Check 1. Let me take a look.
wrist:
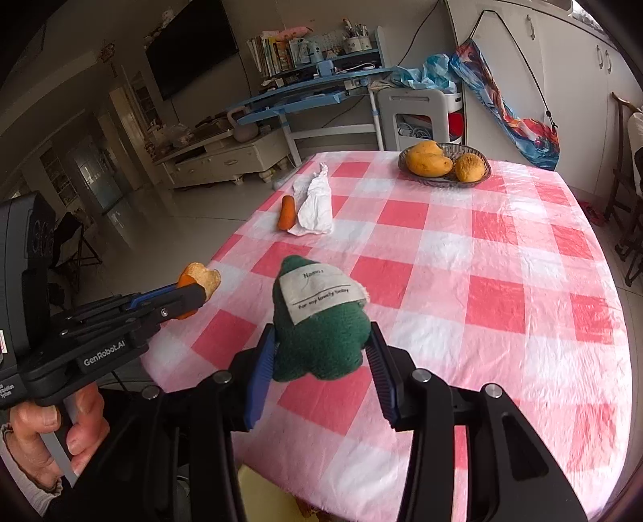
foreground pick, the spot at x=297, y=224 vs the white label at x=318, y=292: the white label at x=318, y=292
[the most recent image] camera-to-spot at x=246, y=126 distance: 51 inches
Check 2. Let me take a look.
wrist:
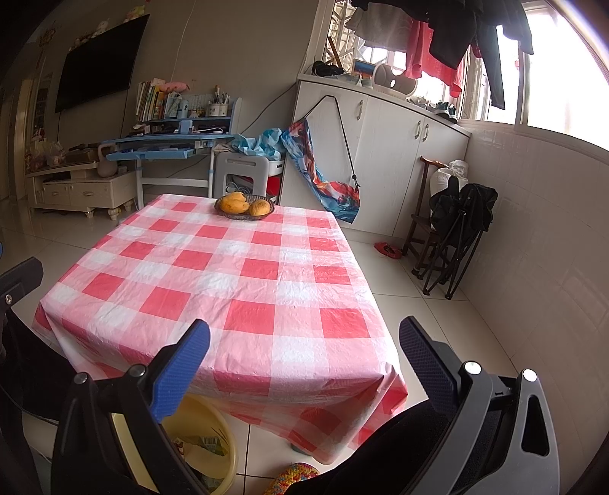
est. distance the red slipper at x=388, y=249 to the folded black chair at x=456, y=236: 22 inches
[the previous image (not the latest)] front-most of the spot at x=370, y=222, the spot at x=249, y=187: the spot at x=370, y=222
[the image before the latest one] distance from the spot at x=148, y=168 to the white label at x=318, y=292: 167 inches
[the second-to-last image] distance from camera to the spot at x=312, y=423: 6 inches
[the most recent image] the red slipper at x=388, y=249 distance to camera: 59 inches
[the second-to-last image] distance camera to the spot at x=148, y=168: 116 inches
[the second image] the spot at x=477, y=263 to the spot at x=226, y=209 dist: 55 inches
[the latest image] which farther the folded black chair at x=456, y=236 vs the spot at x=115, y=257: the folded black chair at x=456, y=236
